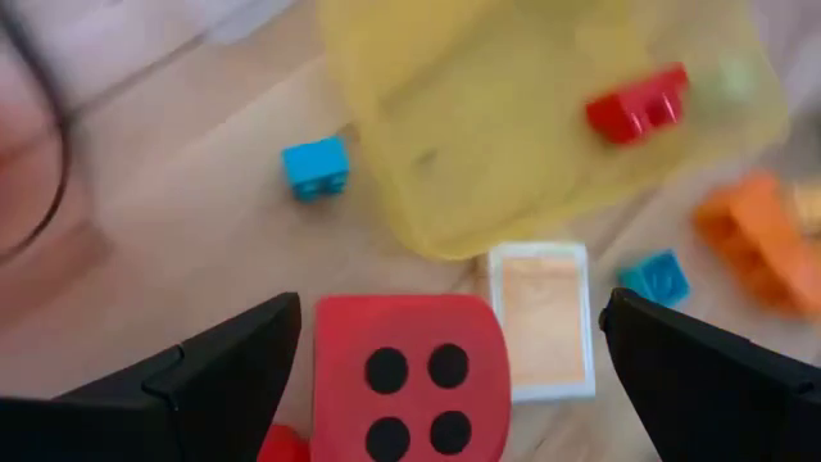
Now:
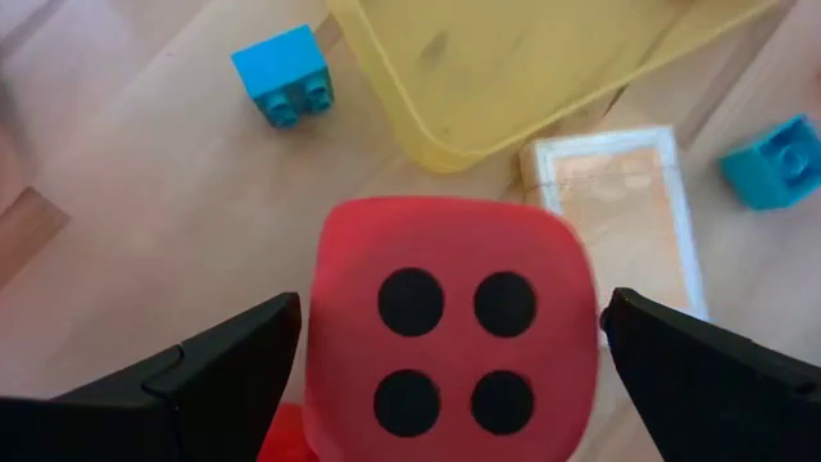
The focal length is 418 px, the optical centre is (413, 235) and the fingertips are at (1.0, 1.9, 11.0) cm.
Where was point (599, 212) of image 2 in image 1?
[529, 301]
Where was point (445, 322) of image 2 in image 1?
[410, 382]
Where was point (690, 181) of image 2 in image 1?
[595, 285]
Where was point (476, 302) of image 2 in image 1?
[429, 365]
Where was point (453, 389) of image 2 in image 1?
[417, 426]
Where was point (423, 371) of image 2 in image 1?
[397, 417]
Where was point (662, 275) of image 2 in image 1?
[567, 353]
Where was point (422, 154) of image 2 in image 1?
[408, 239]
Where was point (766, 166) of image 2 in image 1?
[645, 282]
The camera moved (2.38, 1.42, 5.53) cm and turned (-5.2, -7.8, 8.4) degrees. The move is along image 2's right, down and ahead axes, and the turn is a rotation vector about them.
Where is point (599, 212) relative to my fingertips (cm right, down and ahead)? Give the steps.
Match in image 1: (529, 301)
Lens distortion: small
Corrected for the turn = (529, 301) rotated by (5.2, 7.8, -8.4) degrees = (598, 242)
Parallax in y = 242 − 212 = 30 px
Pixels from centre = 242 − 235 = 7 px
Depth = (focal length × move down − pixels from centre × move ahead) ÷ parallax = (418 × 1.42 − 7 × 5.53) ÷ 30 = (593.56 − 38.71) ÷ 30 = 554.85 ÷ 30 = 18.5 cm
Right of the camera = (x − centre x) × depth ÷ focal length = (599 − 413) × 18.5 ÷ 418 = 8.2 cm
Down from the camera = (y − centre y) × depth ÷ focal length = (212 − 235) × 18.5 ÷ 418 = -1.0 cm
From the fingertips = (right, down, depth) − fingertips = (8.2, -1.0, 18.5) − (1.0, 1.9, 11.0) = (7.2, -2.9, 7.5) cm
Is that point where the fingertips would close? no
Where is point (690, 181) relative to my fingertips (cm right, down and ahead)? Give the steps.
Match in image 1: (595, 285)
Lens distortion: small
Corrected for the turn = (595, 285) rotated by (5.2, 7.8, -8.4) degrees = (669, 216)
Parallax in y = 216 − 181 = 35 px
Pixels from centre = 216 − 235 = -19 px
Depth = (focal length × move down − pixels from centre × move ahead) ÷ parallax = (418 × 1.42 − (-19) × 5.53) ÷ 35 = (593.56 − (-105.07)) ÷ 35 = 698.63 ÷ 35 = 20.0 cm
Right of the camera = (x − centre x) × depth ÷ focal length = (690 − 413) × 20.0 ÷ 418 = 13.3 cm
Down from the camera = (y − centre y) × depth ÷ focal length = (181 − 235) × 20.0 ÷ 418 = -2.6 cm
From the fingertips = (right, down, depth) − fingertips = (13.3, -2.6, 20.0) − (1.0, 1.9, 11.0) = (12.3, -4.5, 9.0) cm
Is that point where the fingertips would close? no
